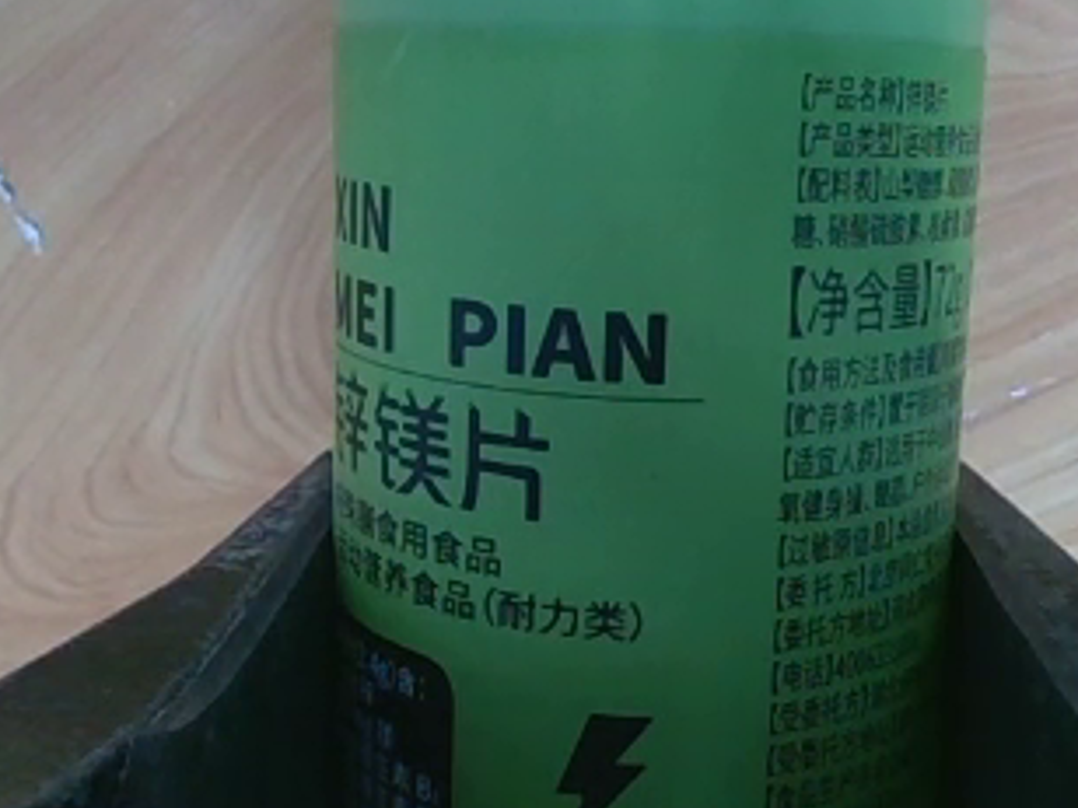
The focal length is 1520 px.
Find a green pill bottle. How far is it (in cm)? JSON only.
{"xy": [659, 47], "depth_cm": 9.3}
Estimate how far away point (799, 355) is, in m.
0.099
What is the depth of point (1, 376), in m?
0.193
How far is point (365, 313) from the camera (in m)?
0.106
